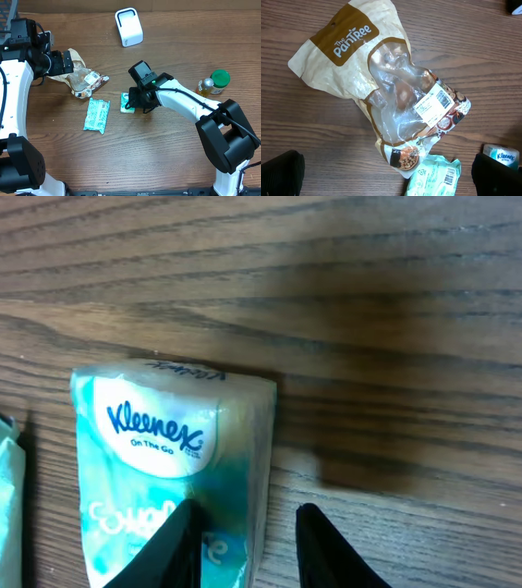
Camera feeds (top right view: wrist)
Query: Is the label located at (434, 103) still farther away than 32 cm along the line the tool tip is pointing?
Result: no
Query: Up or down, going by the wrist camera, to point the end effector at the snack bag located at (358, 60)? Answer in a sentence.
Result: To line up on the snack bag located at (358, 60), the camera view shows the gripper should go up.
Query: What's the approach distance from the fingertips to the snack bag located at (358, 60)? Use centimetres. Answer in a sentence.
Result: Measured along the approach axis, the fingertips are short of the snack bag located at (358, 60) by 12.9 cm.
Query: The label located at (434, 103), left of the hand or right of it? Answer in a sentence.
Result: The label located at (434, 103) is positioned to the gripper's right.
Query: To center the gripper on the snack bag located at (358, 60), go left or right? Answer in a sentence.
Result: The snack bag located at (358, 60) lies to the gripper's left.
